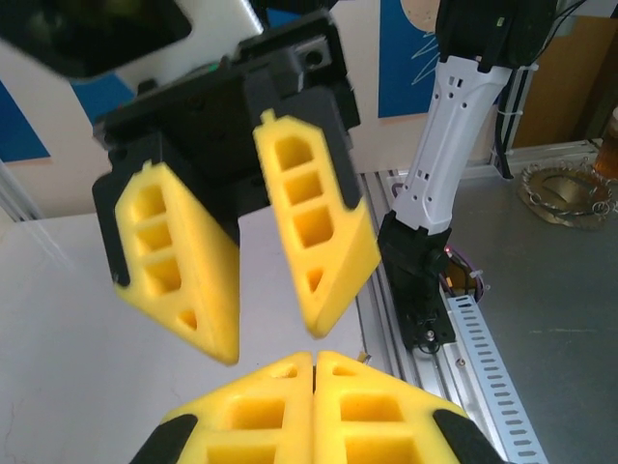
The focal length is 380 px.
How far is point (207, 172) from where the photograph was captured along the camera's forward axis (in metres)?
0.15

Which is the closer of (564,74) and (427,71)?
(427,71)

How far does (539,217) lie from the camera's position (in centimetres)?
66.8

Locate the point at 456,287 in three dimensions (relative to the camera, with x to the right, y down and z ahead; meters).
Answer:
(0.225, 0.086, 0.581)

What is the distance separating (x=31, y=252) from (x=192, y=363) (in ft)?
1.51

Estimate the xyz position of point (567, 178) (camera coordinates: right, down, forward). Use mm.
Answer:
(492, -101, 718)

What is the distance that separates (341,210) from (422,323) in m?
0.47

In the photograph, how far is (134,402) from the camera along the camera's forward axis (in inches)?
19.74

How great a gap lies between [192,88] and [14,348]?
664 millimetres

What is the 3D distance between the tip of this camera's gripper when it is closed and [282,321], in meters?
0.49

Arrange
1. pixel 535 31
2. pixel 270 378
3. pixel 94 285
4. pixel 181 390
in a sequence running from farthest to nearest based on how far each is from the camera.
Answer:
pixel 94 285
pixel 181 390
pixel 535 31
pixel 270 378

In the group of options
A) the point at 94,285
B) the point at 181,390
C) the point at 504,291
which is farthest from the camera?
the point at 94,285

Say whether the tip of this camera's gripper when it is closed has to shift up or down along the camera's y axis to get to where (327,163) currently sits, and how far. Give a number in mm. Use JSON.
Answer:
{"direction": "up", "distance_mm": 54}

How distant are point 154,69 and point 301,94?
51mm

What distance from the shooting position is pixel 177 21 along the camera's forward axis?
0.11m

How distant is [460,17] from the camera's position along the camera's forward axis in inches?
13.80

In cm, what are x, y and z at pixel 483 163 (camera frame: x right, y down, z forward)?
(35.9, -14.0, 78.2)

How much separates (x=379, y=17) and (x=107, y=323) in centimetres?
65.6

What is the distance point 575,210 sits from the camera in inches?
25.82

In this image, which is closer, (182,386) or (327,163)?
(327,163)

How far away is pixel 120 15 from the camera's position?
9.7cm

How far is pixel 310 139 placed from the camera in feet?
0.36

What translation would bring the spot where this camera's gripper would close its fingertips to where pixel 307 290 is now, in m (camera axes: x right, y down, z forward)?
(-0.002, -0.019, 0.008)

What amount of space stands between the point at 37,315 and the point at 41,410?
180mm

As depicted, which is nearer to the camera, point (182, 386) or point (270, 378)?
point (270, 378)

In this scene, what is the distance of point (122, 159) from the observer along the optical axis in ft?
0.42

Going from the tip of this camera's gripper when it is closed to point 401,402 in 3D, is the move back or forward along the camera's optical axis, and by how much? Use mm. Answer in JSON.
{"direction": "back", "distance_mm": 26}
